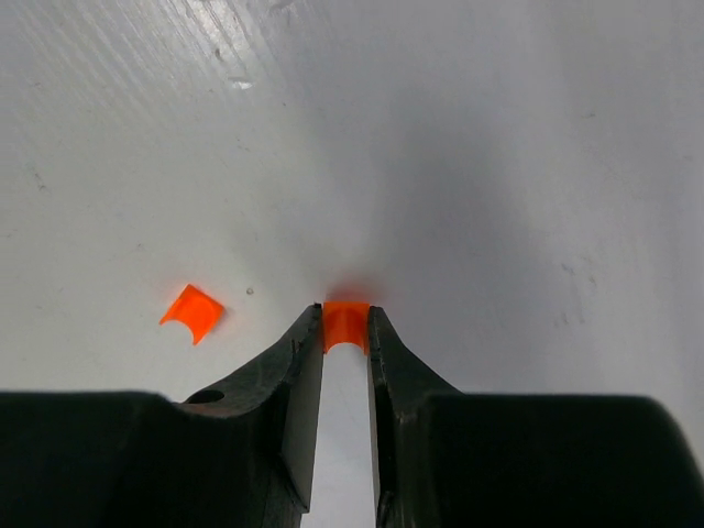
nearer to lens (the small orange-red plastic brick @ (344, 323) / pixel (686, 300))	the small orange-red plastic brick @ (344, 323)
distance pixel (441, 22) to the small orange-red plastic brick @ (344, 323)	8.4 centimeters
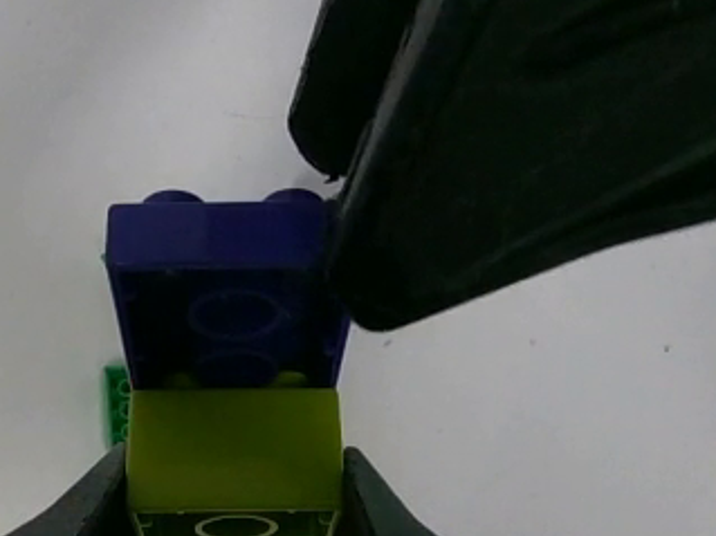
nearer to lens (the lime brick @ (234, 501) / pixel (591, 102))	pixel (591, 102)
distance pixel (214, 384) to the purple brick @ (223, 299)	2.0 centimeters
